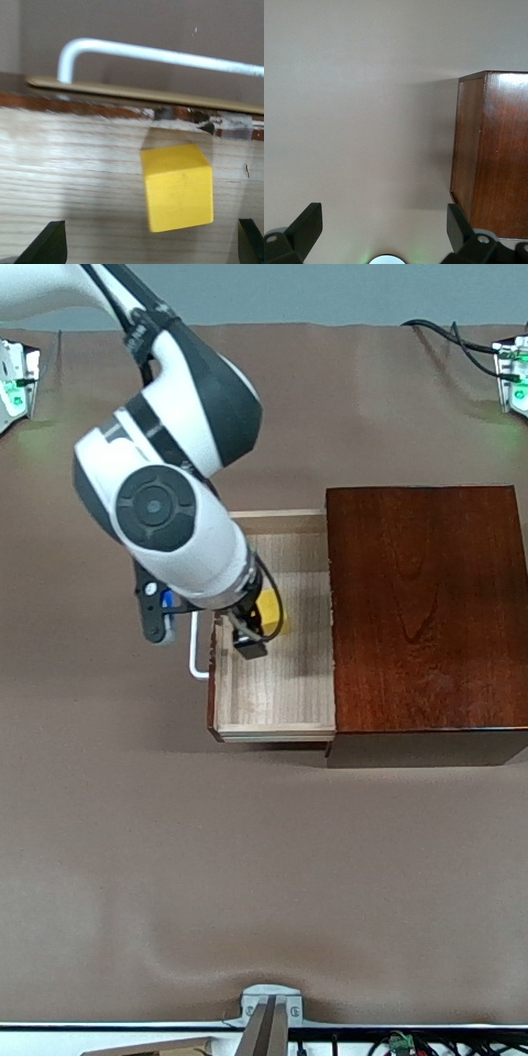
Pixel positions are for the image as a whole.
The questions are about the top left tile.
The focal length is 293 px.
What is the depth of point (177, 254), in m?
0.274
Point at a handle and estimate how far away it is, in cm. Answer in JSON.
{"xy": [170, 60], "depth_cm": 19.7}
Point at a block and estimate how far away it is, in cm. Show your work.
Pixel: (178, 187)
Edges: (174, 145), (184, 228)
Size in pixels = sqrt((184 - 174)^2 + (228 - 145)^2) = 84 px
Actual size ≈ 6.2 cm
Distance from the camera = focal length * actual size / size in pixels = 293 * 6.2 / 84 = 21.6 cm
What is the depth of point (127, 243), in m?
0.262
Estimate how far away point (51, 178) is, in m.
0.232
